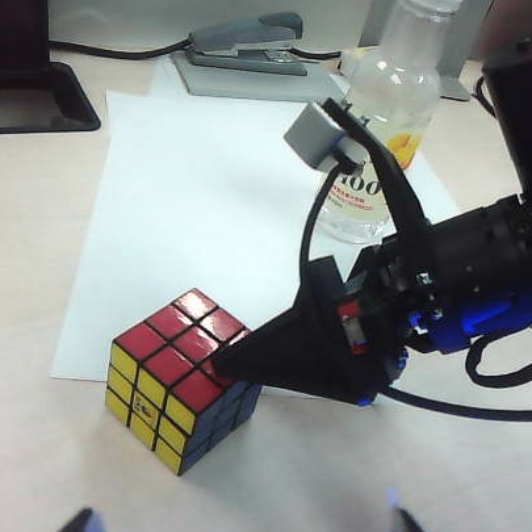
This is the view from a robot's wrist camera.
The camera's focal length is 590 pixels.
If this photo were cut into a left photo and a right photo, which one, left or right, would the cube near (x=168, y=394) mostly fit into? left
Trimming a strip off just one side edge, which side, left or right, would you crop to cut out the cube near (x=168, y=394) but keep the bottle near (x=393, y=84)? left
Suppose a sound pulse were emitted from the camera. Which would it hit later, the bottle near (x=393, y=84) or the cube near (x=168, y=394)? the bottle
Is a rightward sweep from the image centre the one that risks meeting the bottle near (x=393, y=84)? yes
